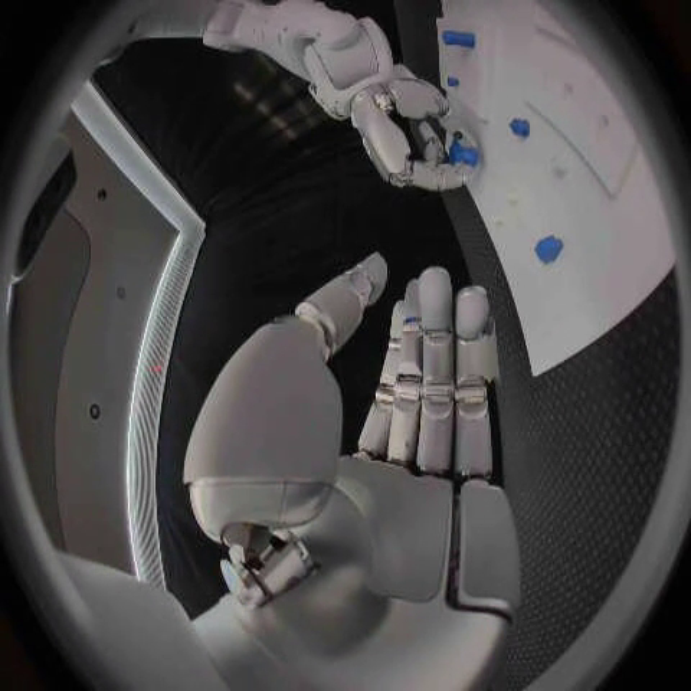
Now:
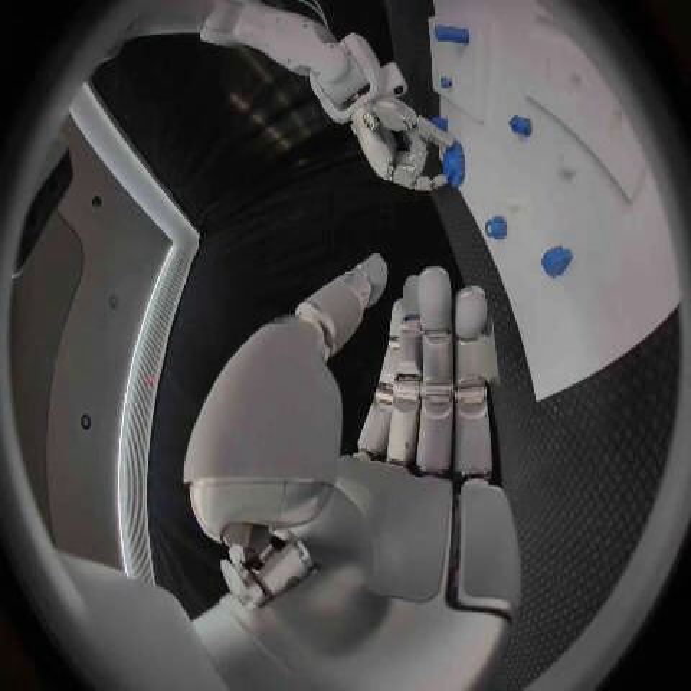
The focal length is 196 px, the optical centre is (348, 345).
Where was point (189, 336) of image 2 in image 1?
[196, 324]
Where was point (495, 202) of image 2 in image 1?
[497, 195]
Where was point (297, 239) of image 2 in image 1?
[303, 228]
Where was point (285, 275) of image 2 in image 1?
[292, 263]
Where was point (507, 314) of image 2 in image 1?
[507, 299]
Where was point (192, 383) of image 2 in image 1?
[199, 370]
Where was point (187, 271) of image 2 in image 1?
[195, 259]
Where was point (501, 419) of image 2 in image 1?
[502, 397]
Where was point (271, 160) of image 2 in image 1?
[277, 150]
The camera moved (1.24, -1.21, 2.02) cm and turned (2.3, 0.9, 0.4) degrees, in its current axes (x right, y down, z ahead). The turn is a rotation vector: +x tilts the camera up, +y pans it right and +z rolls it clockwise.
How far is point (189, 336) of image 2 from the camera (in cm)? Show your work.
Same point in image 1: (196, 324)
Lens distortion: too large to triangulate
Depth by eye ≈ 100.8 cm
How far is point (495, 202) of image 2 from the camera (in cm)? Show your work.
Same point in image 1: (497, 195)
Lens distortion: too large to triangulate
Depth by eye ≈ 17.2 cm
